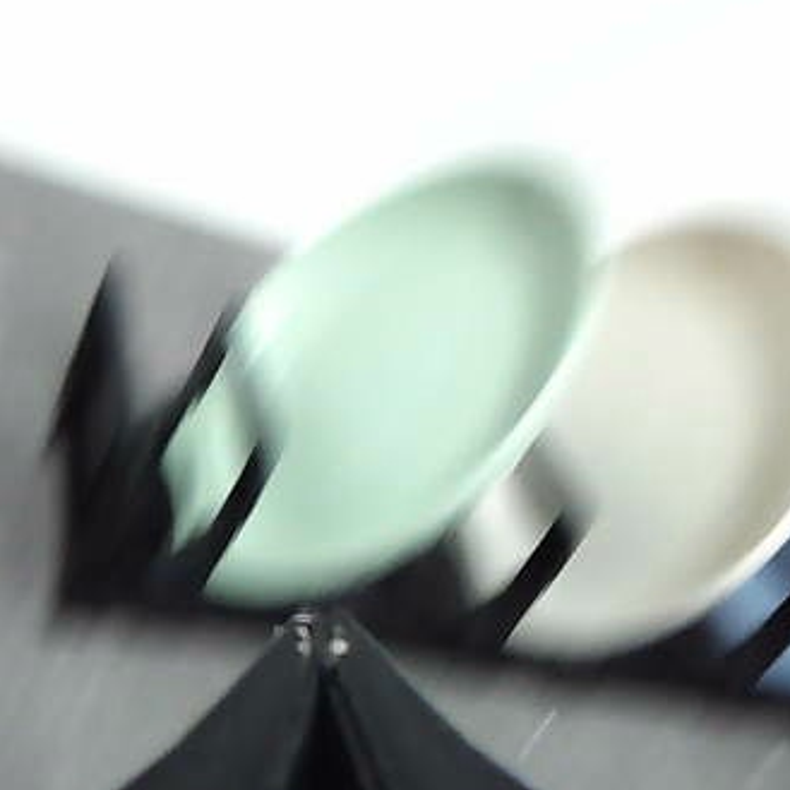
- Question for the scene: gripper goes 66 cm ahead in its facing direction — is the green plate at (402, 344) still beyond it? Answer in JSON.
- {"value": false}
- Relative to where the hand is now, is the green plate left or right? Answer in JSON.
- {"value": "right"}
